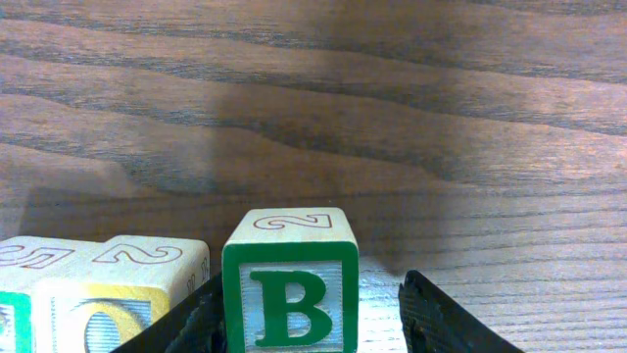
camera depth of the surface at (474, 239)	103 mm.
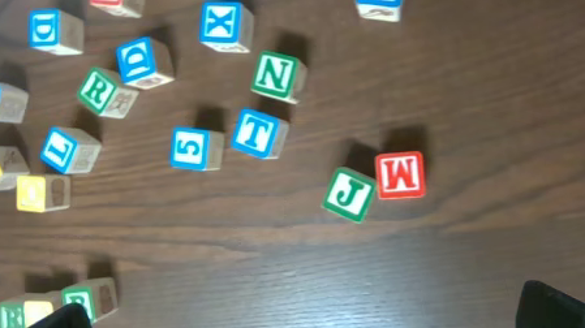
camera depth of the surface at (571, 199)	282 mm.
